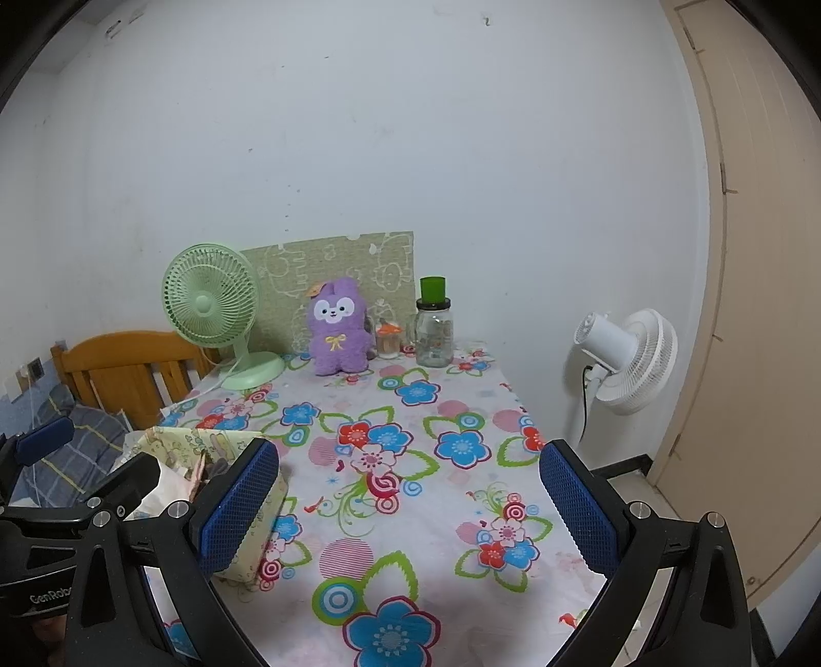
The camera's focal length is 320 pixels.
**If the green desk fan at pixel (209, 283) were pushed to the cloth at pixel (420, 543), would it move closer to the viewer or farther from the viewer?**
closer

**The direction from the cloth at pixel (420, 543) to the green desk fan at pixel (209, 283) in the image: down or up?**
up

**On screen, is the cloth at pixel (420, 543) positioned down or up compared with the purple plush toy at pixel (340, 341)?**
down

